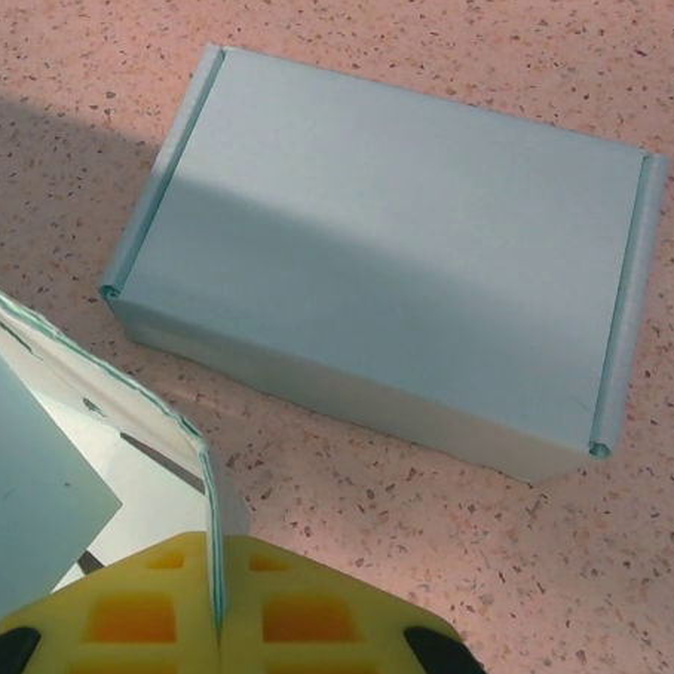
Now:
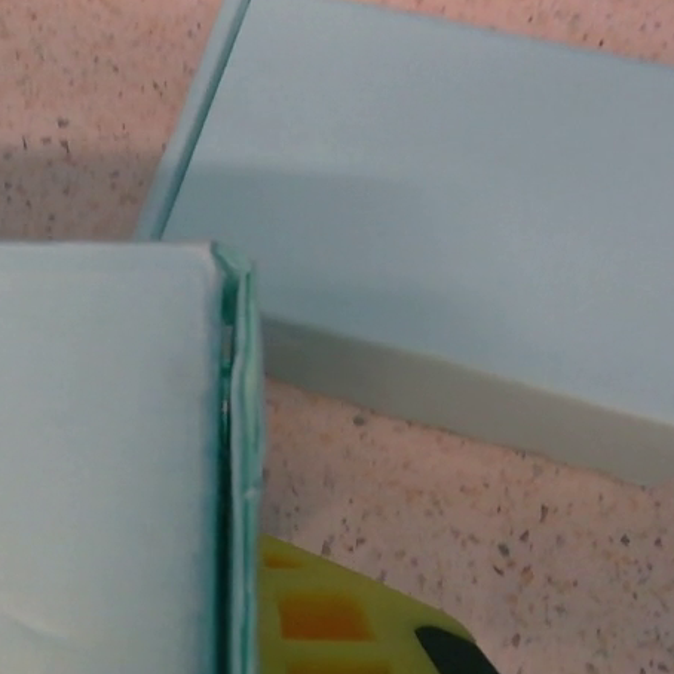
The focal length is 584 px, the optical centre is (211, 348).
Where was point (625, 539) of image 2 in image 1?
[472, 508]
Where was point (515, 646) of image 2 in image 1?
[358, 566]
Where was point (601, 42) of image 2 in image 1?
[587, 96]
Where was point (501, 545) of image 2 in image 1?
[369, 490]
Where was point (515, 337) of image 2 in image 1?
[391, 319]
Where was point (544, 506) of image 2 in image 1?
[413, 469]
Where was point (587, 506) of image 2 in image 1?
[449, 477]
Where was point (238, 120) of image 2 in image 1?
[226, 116]
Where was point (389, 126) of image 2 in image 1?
[343, 140]
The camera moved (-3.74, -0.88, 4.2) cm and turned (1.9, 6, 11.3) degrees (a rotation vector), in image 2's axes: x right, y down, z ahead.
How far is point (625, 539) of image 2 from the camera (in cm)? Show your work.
Match in image 1: (472, 508)
Lens distortion: small
Without the rotation = (472, 508) rotated by (-1.9, -6, -11.3) degrees = (431, 475)
Shift in x = 431 - 625 = -194 px
Pixels from centre = 431 - 211 = 220 px
Depth = (focal length * move right - pixels from centre * move ahead) / shift = (584 * (-3.74) - 220 * 4.2) / (-194) = (-2184.16 - 924) / (-194) = -3108.16 / (-194) = 16.0 cm
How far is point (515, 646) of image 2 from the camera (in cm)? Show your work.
Match in image 1: (358, 566)
Lens distortion: small
Without the rotation = (358, 566) rotated by (-1.9, -6, -11.3) degrees = (337, 556)
Shift in x = 337 - 515 = -178 px
Pixels from centre = 337 - 211 = 126 px
Depth = (focal length * move right - pixels from centre * move ahead) / shift = (584 * (-3.74) - 126 * 4.2) / (-178) = (-2184.16 - 529.2) / (-178) = -2713.36 / (-178) = 15.2 cm
